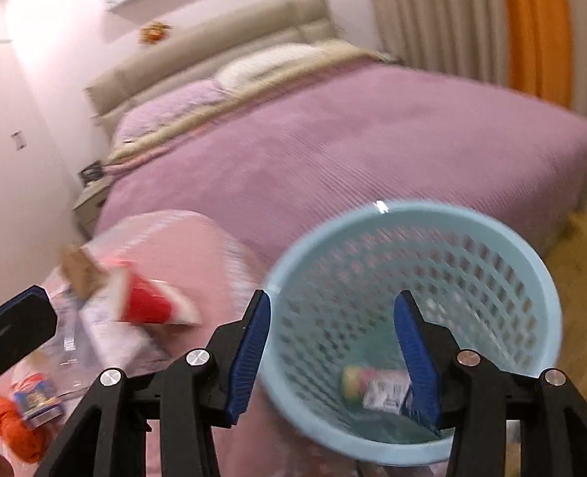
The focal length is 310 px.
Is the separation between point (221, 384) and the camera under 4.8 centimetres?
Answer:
No.
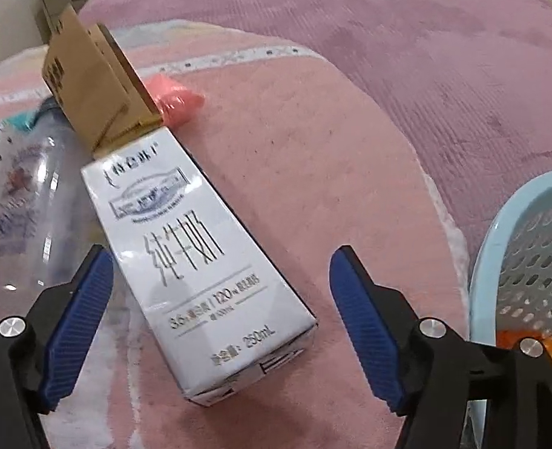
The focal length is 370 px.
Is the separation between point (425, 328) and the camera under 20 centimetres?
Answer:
Yes.
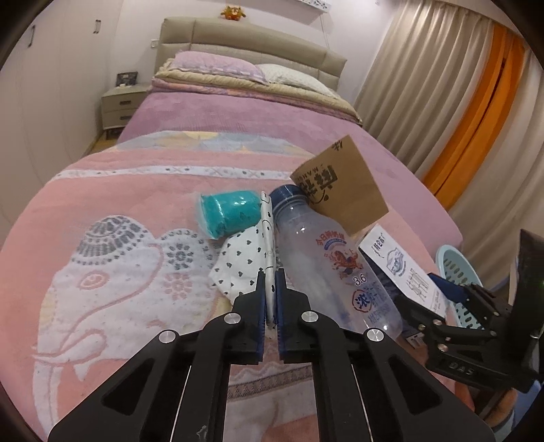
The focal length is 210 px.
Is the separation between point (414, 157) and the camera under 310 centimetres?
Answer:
Yes.
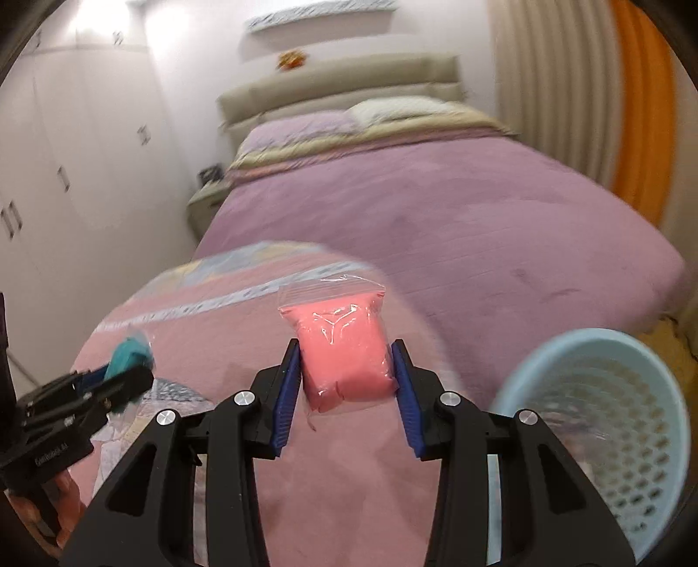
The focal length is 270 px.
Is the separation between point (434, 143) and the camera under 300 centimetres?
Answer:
Yes.
